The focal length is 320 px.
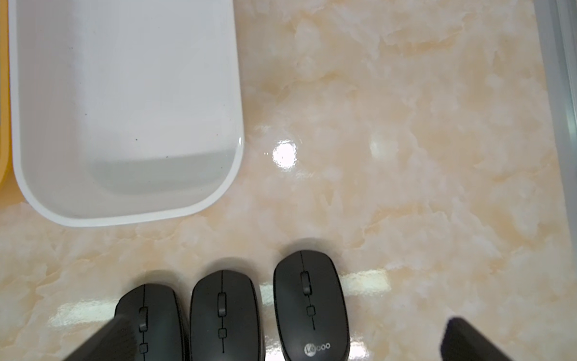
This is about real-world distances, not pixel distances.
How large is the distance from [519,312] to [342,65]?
0.861ft

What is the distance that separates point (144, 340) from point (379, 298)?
199mm

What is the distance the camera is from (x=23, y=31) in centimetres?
23.6

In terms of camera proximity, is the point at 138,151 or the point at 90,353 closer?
the point at 90,353

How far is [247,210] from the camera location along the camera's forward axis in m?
0.295

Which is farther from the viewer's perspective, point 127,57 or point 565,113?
point 565,113

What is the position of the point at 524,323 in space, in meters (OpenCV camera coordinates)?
(0.211, 0.118, 0.299)

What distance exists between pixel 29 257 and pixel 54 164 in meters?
0.093

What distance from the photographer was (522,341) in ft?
0.980

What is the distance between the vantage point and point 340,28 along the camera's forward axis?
0.983ft

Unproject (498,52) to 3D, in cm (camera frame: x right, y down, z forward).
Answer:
(20.1, -11.5, 30.3)

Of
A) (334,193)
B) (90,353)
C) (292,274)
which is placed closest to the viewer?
(90,353)

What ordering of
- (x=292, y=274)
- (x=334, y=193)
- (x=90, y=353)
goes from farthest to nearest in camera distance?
(x=334, y=193), (x=292, y=274), (x=90, y=353)

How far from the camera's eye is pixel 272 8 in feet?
0.979

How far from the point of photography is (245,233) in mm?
295

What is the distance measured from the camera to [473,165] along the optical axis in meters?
0.301

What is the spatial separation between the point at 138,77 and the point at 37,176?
0.111m

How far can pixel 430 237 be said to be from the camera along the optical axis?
0.980 feet

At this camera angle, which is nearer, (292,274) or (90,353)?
(90,353)

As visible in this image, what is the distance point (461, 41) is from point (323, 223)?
209 mm

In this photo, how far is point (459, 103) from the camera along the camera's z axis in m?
0.301

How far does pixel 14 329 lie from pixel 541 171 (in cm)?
49.0

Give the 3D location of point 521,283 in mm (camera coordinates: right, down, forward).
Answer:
(211, 85, 300)
